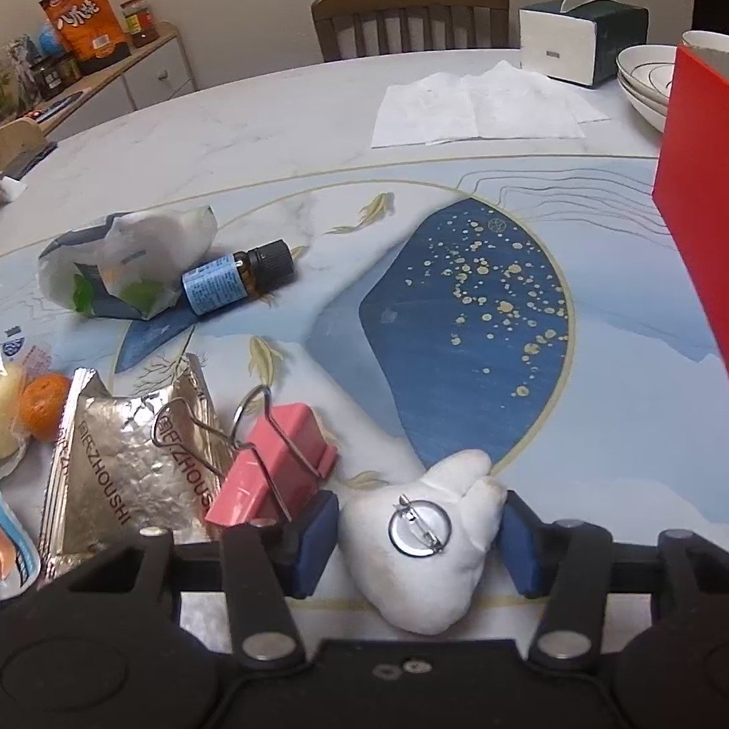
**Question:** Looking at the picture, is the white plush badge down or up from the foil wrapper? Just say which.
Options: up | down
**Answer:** down

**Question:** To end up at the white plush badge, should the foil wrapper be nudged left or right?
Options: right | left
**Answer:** right

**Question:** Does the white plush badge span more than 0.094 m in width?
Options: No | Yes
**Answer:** No

